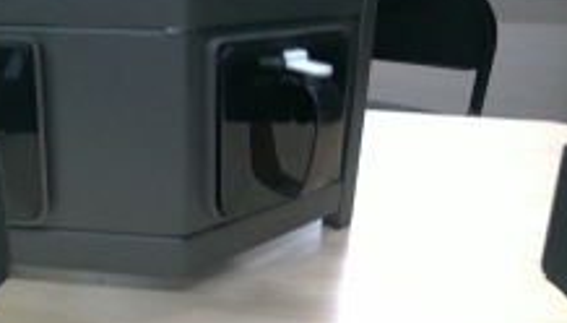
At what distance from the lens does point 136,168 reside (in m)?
0.265

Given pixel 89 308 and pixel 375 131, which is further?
pixel 375 131

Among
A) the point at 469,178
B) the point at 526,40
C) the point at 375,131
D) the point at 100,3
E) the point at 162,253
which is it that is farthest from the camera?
the point at 526,40

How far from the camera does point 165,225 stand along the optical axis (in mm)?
275

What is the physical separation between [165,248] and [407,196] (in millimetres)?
226

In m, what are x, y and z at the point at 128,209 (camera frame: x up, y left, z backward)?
(-0.023, 0.076, -0.273)

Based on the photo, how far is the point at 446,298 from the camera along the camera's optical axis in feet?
1.051

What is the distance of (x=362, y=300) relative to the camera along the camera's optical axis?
31.2cm

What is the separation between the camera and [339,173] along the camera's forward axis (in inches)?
13.65

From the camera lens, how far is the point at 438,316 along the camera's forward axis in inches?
11.99

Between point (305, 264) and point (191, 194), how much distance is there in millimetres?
103

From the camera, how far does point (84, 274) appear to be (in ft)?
1.031

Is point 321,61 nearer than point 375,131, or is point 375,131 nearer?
point 321,61

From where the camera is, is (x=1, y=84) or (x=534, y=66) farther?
(x=534, y=66)

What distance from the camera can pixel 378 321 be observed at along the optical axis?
295 millimetres

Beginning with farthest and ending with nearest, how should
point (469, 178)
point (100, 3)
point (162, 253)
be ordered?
point (469, 178) > point (162, 253) > point (100, 3)

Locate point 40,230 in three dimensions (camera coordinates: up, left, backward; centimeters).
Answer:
(-3.6, 12.5, -28.2)

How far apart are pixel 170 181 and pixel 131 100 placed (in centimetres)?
4.2

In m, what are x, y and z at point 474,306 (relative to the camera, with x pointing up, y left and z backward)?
(-0.076, -0.099, -0.316)

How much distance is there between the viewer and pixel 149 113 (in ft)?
0.831

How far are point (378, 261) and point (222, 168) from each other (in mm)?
129

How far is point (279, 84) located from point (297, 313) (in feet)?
0.385

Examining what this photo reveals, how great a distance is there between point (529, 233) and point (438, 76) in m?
1.008
